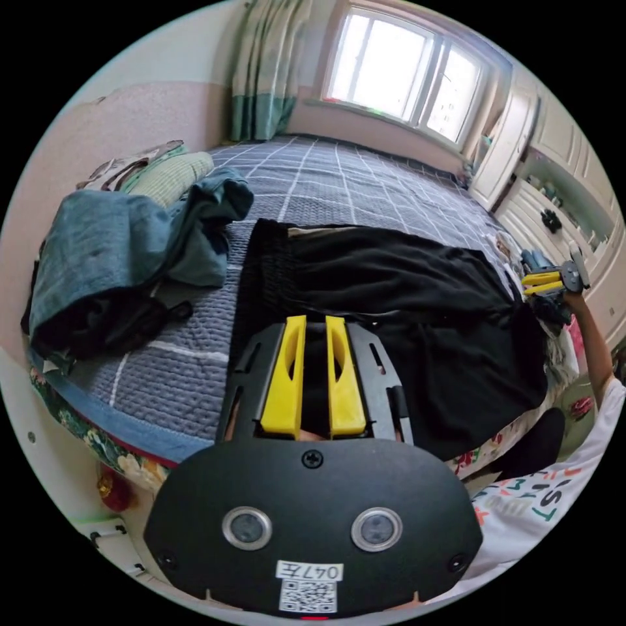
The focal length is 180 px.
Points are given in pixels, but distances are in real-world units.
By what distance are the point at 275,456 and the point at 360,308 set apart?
0.26 meters

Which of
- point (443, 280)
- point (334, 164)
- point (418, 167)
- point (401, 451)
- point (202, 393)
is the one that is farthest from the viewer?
point (418, 167)

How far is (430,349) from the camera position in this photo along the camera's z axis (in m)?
0.27

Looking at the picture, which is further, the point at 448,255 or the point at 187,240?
the point at 448,255

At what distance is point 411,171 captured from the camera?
1.25m

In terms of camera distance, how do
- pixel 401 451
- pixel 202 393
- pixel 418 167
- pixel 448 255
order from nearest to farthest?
1. pixel 401 451
2. pixel 202 393
3. pixel 448 255
4. pixel 418 167

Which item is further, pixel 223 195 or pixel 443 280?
pixel 443 280

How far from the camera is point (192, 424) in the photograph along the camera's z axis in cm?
17.1

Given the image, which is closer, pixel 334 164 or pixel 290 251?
pixel 290 251

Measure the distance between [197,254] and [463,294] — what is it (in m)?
0.56

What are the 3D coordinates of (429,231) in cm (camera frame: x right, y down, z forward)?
(44.0, -33.0, 58.0)

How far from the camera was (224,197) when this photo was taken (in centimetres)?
24.4

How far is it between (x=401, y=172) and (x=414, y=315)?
4.872ft

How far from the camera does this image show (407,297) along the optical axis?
315mm

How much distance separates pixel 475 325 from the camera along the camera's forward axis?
1.106 feet

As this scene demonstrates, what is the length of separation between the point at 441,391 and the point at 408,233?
1.601 feet

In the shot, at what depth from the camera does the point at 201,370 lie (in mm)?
208

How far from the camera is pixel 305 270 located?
30.8 centimetres

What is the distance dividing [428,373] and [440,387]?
42 mm

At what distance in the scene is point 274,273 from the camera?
0.28 m

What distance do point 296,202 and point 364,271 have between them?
33.0 centimetres

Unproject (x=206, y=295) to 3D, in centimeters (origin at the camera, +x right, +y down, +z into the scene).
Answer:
(-18.0, -3.7, 27.3)

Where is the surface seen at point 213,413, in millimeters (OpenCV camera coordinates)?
(-122, 115, 183)
